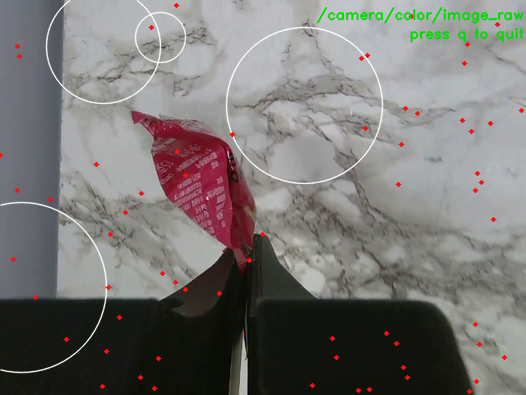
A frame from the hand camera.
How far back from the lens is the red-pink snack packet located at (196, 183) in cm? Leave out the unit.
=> 12.9
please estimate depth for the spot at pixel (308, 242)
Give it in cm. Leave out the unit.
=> 25.8
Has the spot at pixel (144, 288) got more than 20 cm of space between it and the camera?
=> Yes
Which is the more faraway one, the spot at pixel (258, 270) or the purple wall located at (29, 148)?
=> purple wall located at (29, 148)
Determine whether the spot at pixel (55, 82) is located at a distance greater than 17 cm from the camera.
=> Yes
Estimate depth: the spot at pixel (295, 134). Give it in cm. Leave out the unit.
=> 24.9
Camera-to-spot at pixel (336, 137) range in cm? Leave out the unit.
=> 23.8
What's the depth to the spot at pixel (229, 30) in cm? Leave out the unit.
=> 25.5
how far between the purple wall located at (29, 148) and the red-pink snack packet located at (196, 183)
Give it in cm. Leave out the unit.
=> 31.5
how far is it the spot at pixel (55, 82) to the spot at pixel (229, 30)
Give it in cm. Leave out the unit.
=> 21.5
